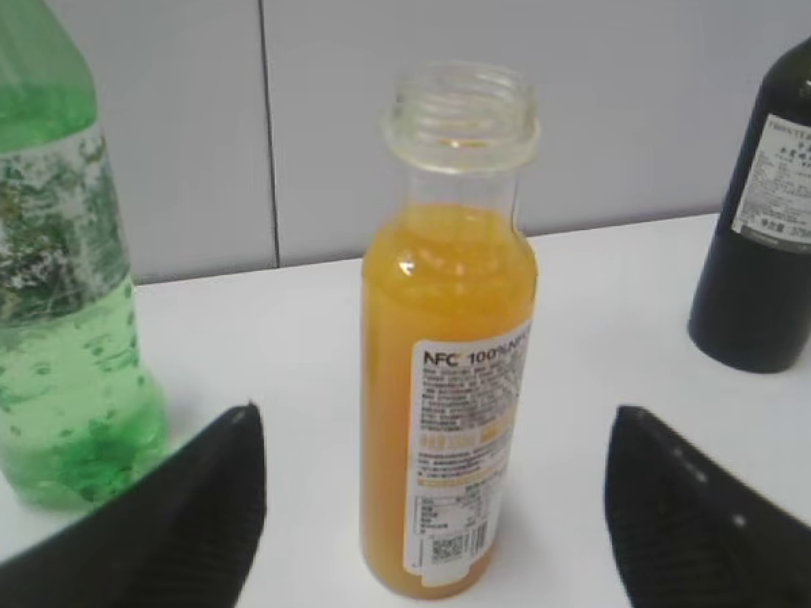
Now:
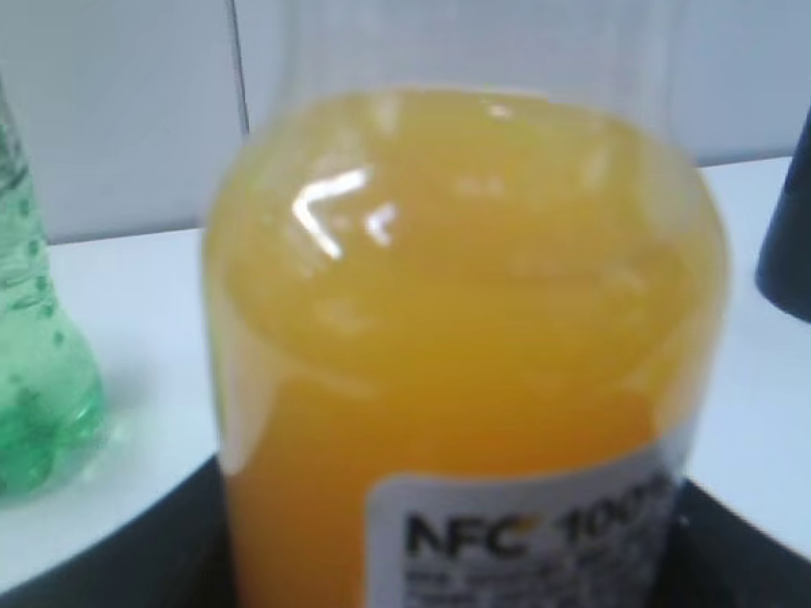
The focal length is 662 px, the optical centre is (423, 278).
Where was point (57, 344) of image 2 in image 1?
[140, 385]
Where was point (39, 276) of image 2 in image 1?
[132, 339]
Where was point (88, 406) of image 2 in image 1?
[155, 432]
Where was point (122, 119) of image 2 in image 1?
[168, 188]
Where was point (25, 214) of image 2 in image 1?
[127, 296]
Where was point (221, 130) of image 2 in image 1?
[248, 195]
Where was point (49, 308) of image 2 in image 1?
[134, 360]
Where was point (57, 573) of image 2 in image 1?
on the gripper
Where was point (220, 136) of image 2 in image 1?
[247, 199]
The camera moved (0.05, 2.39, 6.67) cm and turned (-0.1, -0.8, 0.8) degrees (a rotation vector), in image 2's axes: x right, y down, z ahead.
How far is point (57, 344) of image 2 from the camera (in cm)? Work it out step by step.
Same point in image 1: (140, 385)
Lens distortion: small
Corrected for the turn = (140, 385) rotated by (0.1, 0.8, -0.8) degrees = (152, 387)
Disparity in x = 152 − 57 = 95 px
Pixels from centre = 152 − 423 = -271 px
Depth = (focal length × move right − pixels from centre × move ahead) ÷ disparity = (662 × 0.05 − (-271) × 6.67) ÷ 95 = (33.1 − (-1807.57)) ÷ 95 = 1840.67 ÷ 95 = 19.4 cm
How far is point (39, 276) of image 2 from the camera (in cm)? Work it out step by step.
Same point in image 1: (132, 339)
Lens distortion: small
Corrected for the turn = (132, 339) rotated by (0.1, 0.8, -0.8) degrees = (144, 341)
Disparity in x = 144 − 39 = 105 px
Pixels from centre = 144 − 423 = -279 px
Depth = (focal length × move right − pixels from centre × move ahead) ÷ disparity = (662 × 0.05 − (-279) × 6.67) ÷ 105 = (33.1 − (-1860.93)) ÷ 105 = 1894.03 ÷ 105 = 18.0 cm
